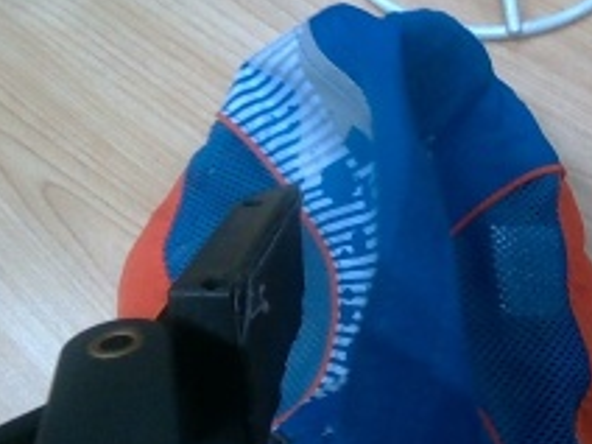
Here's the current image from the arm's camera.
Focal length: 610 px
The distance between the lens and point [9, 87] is 28.1 cm.
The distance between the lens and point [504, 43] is 23.4 cm.
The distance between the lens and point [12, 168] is 26.6 cm.
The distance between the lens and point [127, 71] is 27.1 cm.
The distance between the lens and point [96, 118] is 26.6 cm.
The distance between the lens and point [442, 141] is 16.6 cm.
